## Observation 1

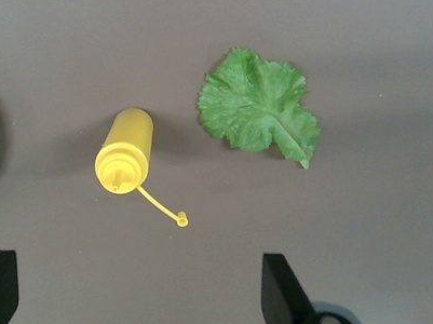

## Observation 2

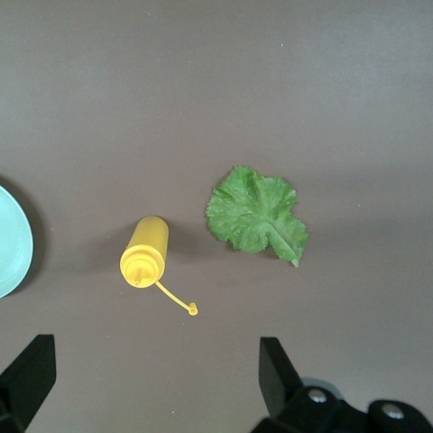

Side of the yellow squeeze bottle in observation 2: left.
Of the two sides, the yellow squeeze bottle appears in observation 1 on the left.
